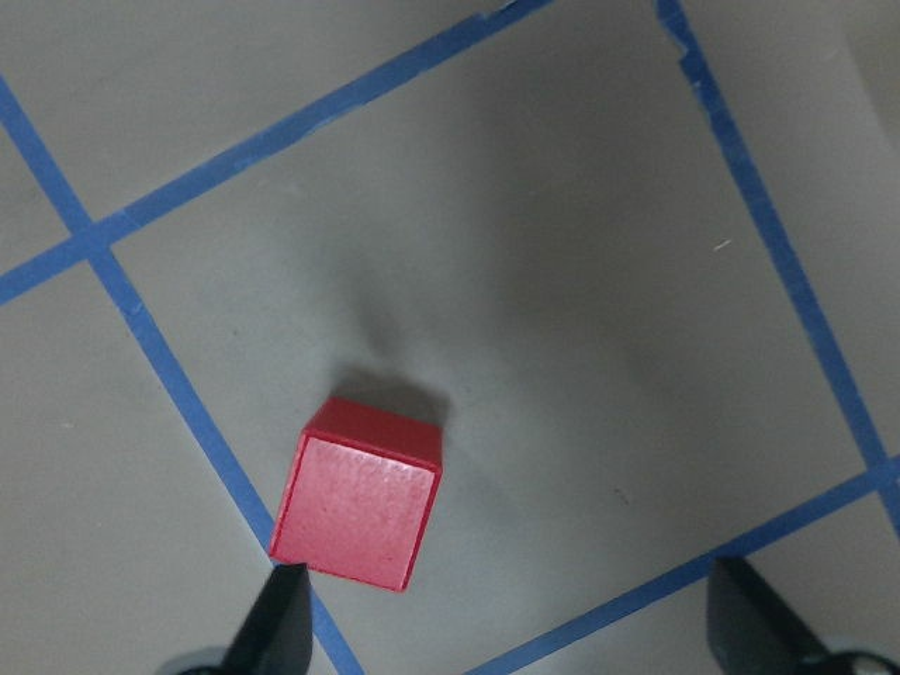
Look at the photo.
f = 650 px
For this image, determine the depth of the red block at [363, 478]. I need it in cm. Depth: 22.0 cm.
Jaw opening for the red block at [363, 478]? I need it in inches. Just about 1.9 in.
